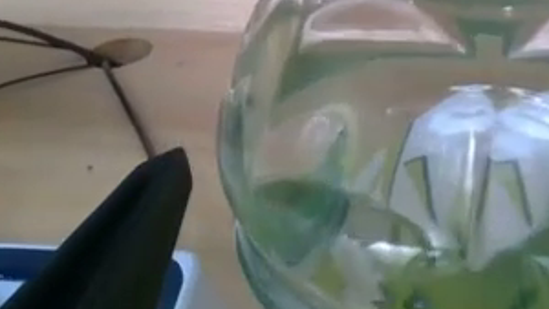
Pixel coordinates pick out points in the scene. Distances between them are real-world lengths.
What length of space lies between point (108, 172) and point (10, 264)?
0.154m

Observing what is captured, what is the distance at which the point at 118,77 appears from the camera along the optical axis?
455 mm

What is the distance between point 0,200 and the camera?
0.361 meters

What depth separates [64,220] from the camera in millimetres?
339

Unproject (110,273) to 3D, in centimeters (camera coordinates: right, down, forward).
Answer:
(-2.3, 1.8, 9.4)

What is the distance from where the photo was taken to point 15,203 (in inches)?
14.00

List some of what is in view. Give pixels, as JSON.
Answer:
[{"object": "bottle", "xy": [485, 209]}]

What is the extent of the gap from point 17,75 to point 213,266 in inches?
10.18

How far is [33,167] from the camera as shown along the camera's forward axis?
383 mm

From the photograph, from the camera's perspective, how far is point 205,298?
202mm

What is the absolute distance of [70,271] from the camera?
93mm

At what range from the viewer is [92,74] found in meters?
0.464

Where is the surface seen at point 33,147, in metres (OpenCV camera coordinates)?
(-0.142, -0.004, 0.400)

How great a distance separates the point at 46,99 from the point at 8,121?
0.096 feet

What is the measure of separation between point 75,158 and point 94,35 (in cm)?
16.0
